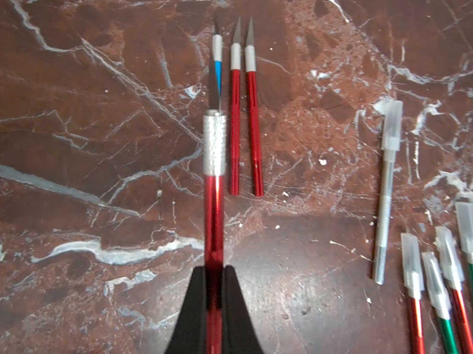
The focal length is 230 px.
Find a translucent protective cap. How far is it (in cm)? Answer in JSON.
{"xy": [393, 109], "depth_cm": 20.2}
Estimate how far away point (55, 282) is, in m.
0.165
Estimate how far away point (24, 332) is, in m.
0.160
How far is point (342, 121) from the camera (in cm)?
20.4
